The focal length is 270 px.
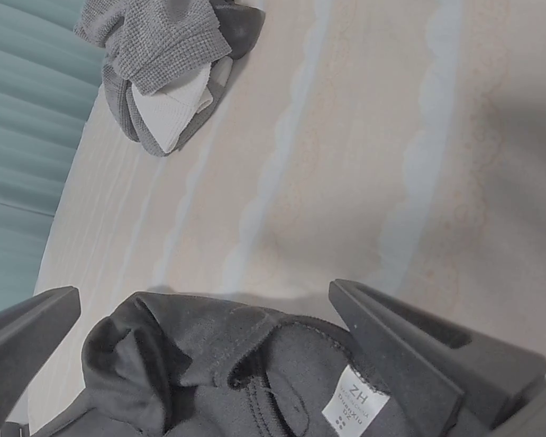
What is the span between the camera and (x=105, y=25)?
0.553 ft

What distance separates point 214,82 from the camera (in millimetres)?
189

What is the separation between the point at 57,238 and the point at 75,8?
42.75 inches

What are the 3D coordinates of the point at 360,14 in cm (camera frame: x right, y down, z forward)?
(5.4, -10.5, 12.4)

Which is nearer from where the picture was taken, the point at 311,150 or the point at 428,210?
the point at 428,210

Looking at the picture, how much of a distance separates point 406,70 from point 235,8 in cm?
13.6

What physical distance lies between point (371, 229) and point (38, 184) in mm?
1605

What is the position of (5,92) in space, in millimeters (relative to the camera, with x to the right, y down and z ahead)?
(-1227, -533, 777)

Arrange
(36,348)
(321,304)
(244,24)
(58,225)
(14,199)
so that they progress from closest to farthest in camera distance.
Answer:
(36,348)
(321,304)
(244,24)
(58,225)
(14,199)

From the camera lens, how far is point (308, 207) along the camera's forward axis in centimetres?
13.5

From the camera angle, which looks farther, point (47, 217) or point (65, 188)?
point (47, 217)

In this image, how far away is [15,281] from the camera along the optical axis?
1.25m

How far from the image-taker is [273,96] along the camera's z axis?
0.16 meters

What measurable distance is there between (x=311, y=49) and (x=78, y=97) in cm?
139.7

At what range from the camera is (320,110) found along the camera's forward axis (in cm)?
13.7

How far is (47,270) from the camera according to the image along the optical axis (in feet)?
2.57

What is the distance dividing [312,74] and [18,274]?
1961 mm

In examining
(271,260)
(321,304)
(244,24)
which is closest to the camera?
(321,304)

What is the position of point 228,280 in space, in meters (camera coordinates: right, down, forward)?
(-0.025, 0.037, 0.162)

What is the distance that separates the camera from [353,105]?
12.4 cm

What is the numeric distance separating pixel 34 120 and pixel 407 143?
151.4cm

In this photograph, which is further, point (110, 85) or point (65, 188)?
point (65, 188)

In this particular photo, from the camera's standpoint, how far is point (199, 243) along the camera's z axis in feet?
0.61
